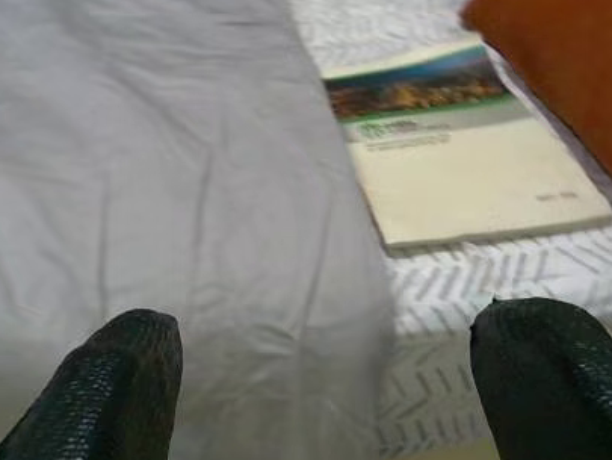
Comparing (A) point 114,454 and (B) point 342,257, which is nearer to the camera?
(A) point 114,454

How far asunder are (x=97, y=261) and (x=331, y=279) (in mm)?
179

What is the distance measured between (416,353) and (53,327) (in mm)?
275

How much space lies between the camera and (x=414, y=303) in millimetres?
469

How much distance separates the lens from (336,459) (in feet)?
1.648

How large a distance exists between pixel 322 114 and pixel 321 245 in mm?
196

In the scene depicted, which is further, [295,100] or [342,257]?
[295,100]

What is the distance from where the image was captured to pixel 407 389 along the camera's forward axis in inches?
19.85

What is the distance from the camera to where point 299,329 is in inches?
17.76

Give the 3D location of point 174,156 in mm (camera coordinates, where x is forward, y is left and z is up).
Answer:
(518, 111, 61)

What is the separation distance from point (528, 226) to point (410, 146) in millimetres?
142

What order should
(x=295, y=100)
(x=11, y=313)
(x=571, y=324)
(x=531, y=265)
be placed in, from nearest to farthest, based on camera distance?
1. (x=571, y=324)
2. (x=11, y=313)
3. (x=531, y=265)
4. (x=295, y=100)

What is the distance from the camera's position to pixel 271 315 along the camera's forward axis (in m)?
0.449

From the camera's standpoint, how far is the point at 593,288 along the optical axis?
493mm

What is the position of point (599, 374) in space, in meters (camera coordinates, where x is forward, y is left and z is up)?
(0.070, -0.034, -0.017)

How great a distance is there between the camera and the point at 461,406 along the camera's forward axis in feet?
1.742

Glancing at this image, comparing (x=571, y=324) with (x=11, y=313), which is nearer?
(x=571, y=324)

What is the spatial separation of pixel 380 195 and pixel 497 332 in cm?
44.8

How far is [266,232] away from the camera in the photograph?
49.4 cm

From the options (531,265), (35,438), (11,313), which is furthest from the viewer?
(531,265)

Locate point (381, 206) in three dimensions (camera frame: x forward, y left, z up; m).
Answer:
(0.524, -0.064, 0.019)

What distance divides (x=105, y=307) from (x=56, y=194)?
0.310 feet

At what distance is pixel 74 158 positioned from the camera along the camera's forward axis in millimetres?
476
